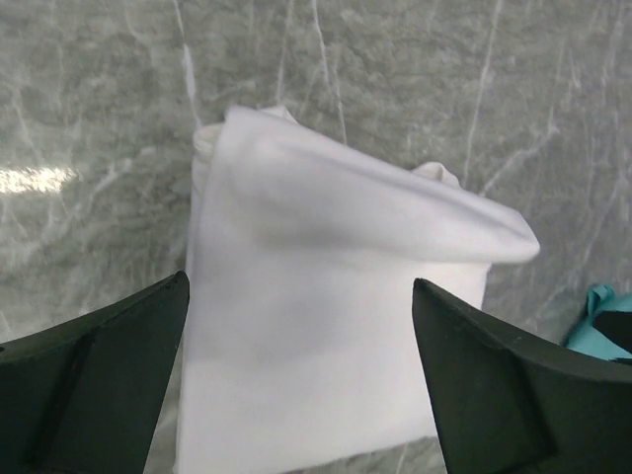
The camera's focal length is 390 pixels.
The white cloth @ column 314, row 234 closer than 4 cm to the fingertips? Answer yes or no.
=> no
